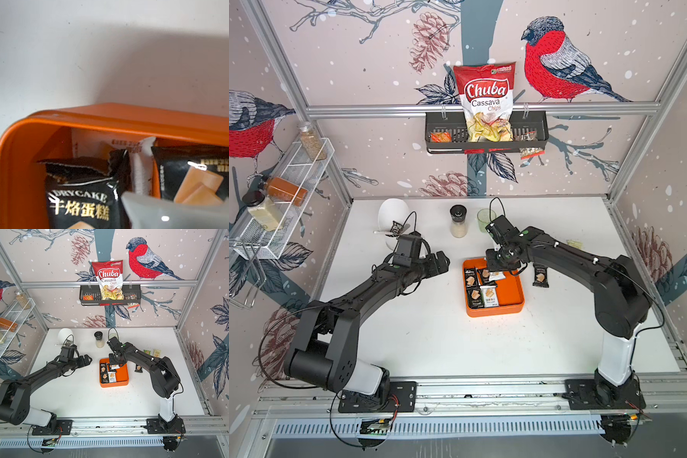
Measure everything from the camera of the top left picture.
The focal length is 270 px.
The point at (175, 4) closer than 20 centimetres to the lens?
(A) No
(B) Yes
Answer:
B
The point at (189, 155) closer than 5.5 centimetres to the lens?
(A) No
(B) Yes
Answer:
A
The point at (60, 173) closer than 8 centimetres to the lens?
(A) Yes
(B) No
Answer:
B
The point at (222, 90) closer than 10 centimetres to the lens?
(A) No
(B) Yes
Answer:
A
The point at (109, 164) closer than 9 centimetres to the lens?
(A) Yes
(B) No
Answer:
B
The point at (216, 75) closer than 30 centimetres to the lens?
(A) No
(B) Yes
Answer:
B
Depth reading at the point at (143, 179)?
(A) 14.8 centimetres
(B) 7.1 centimetres
Answer:
A
